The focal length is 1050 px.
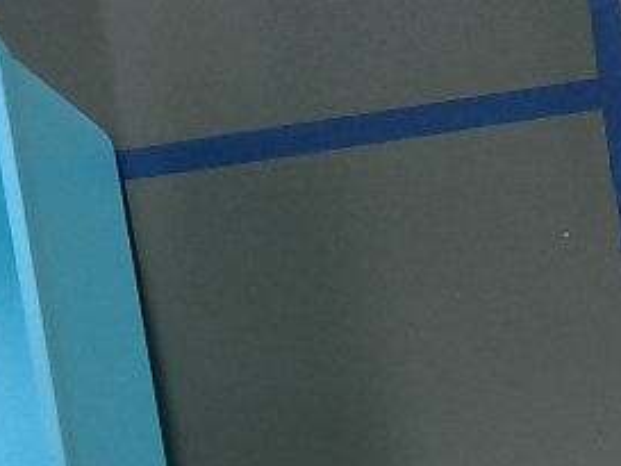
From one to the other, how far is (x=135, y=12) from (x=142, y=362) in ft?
0.381

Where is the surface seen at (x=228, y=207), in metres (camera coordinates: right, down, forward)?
(-0.027, -0.008, 0.356)

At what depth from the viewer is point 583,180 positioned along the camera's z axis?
33.8 centimetres

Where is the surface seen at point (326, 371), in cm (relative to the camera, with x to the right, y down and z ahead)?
(0.5, 4.6, 34.8)

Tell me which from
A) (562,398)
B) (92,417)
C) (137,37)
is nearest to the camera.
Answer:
(92,417)

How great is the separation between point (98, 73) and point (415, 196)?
0.113m

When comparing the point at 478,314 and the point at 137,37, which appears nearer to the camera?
the point at 478,314

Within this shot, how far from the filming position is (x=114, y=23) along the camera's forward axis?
0.365 m

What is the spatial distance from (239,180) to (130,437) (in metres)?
0.093

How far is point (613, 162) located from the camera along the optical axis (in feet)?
1.107

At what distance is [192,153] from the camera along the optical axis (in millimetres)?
359

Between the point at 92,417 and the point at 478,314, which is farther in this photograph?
the point at 478,314

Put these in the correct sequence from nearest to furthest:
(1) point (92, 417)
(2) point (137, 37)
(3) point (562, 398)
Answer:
(1) point (92, 417)
(3) point (562, 398)
(2) point (137, 37)

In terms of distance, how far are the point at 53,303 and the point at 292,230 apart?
0.105 metres

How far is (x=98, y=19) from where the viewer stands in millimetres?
366

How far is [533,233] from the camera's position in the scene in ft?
1.116

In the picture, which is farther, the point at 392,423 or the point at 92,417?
the point at 392,423

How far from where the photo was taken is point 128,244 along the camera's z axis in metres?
0.354

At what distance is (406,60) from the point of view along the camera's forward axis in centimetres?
35.0

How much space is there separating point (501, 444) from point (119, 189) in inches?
5.95

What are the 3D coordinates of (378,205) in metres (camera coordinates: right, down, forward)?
(0.023, -0.009, 0.348)

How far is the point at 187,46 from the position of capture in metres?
0.361

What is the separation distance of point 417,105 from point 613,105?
64 millimetres
